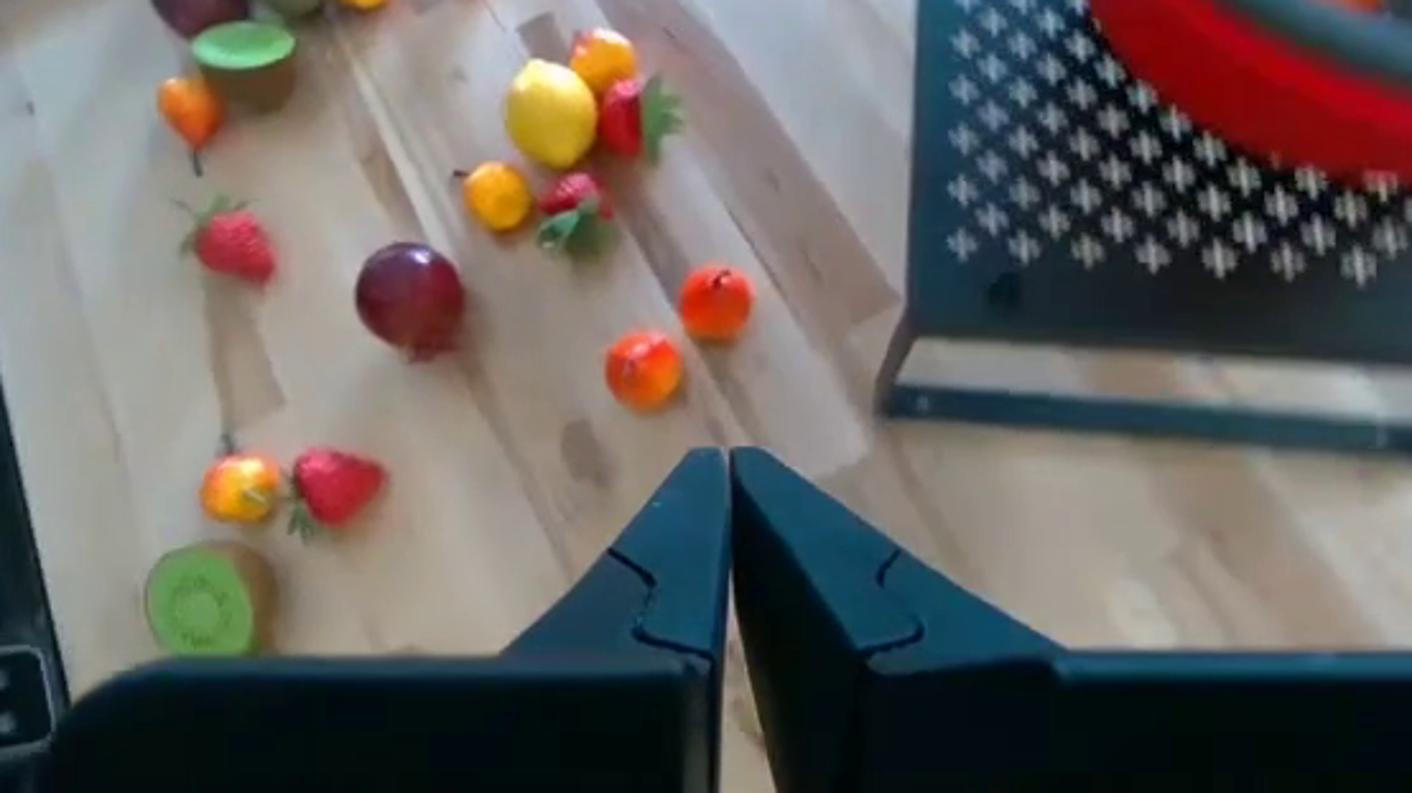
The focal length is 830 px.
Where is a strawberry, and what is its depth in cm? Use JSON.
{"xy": [638, 118], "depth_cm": 37.8}
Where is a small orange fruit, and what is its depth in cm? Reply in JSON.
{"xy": [646, 358], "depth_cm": 34.3}
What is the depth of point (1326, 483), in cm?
31.3
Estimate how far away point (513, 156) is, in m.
0.412
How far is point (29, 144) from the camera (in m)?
0.463
